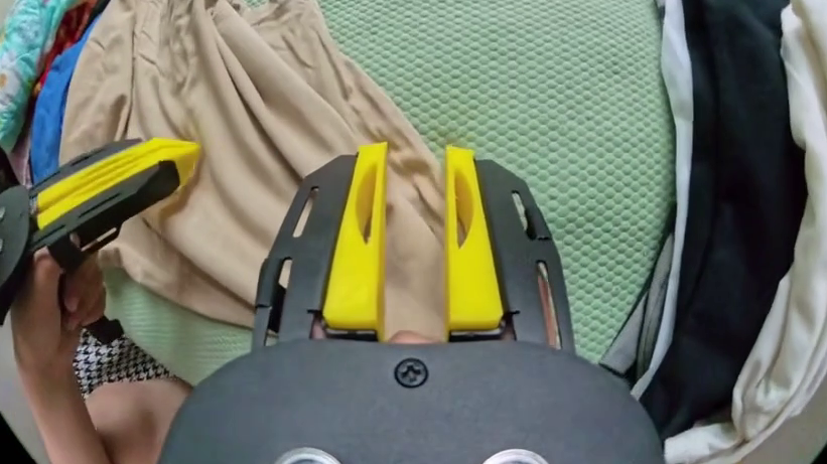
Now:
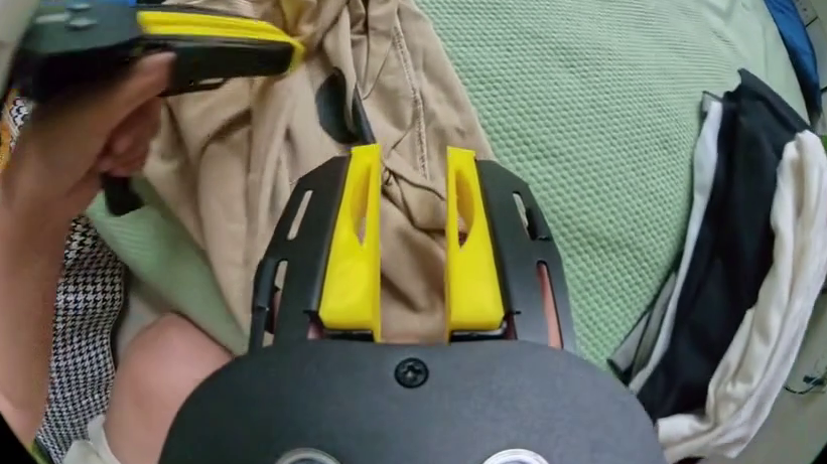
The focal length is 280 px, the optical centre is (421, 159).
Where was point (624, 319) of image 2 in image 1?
[611, 311]
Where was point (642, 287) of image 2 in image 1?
[628, 265]
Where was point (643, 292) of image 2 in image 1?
[631, 271]
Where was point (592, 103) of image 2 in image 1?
[490, 52]
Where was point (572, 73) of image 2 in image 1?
[456, 27]
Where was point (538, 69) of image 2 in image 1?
[410, 40]
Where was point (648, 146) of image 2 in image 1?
[587, 79]
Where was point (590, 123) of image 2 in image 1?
[492, 78]
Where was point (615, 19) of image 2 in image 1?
out of view
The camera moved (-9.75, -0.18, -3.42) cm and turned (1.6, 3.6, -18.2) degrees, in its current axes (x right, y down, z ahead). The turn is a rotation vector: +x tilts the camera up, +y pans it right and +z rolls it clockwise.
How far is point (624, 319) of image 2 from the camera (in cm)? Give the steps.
In image 1: (611, 311)
Lens distortion: too large to triangulate
Depth: about 18.1 cm
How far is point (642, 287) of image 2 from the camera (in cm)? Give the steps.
In image 1: (628, 265)
Lens distortion: too large to triangulate
Depth: about 18.5 cm
